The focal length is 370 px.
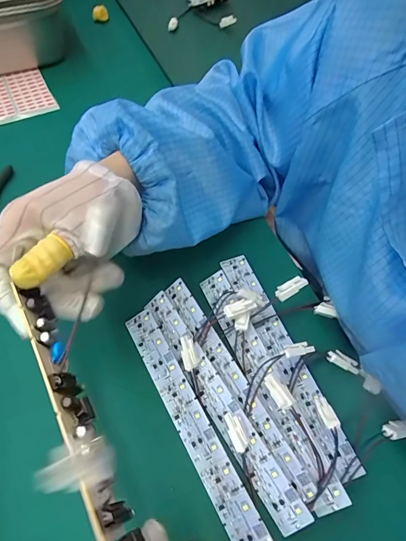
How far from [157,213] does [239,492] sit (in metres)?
0.203

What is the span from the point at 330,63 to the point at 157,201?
150 millimetres

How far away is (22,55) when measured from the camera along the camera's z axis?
503mm

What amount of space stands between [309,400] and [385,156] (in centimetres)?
17.2

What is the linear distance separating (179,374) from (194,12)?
1.828ft

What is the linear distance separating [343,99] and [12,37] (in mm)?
440

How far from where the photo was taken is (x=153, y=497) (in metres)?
0.241

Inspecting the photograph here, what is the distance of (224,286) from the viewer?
0.325m

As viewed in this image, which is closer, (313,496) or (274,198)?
(313,496)

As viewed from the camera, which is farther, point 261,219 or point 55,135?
point 55,135

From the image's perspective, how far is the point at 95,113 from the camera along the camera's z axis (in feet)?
0.920

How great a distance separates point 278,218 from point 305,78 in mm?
129

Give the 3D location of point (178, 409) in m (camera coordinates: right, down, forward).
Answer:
(-0.019, 0.105, 0.268)

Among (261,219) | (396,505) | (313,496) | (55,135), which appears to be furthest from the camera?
(55,135)

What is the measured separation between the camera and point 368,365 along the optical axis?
26.0 centimetres

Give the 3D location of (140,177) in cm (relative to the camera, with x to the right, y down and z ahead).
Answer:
(-4.5, -6.5, 26.4)

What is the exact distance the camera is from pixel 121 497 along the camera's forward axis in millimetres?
232

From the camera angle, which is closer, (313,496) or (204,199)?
(313,496)

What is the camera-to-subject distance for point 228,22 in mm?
557

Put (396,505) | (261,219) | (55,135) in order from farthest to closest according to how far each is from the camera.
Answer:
1. (55,135)
2. (261,219)
3. (396,505)

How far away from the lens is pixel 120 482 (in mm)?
236

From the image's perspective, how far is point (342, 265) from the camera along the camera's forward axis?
0.302 m

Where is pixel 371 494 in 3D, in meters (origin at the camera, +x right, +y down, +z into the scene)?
(0.121, 0.164, 0.270)
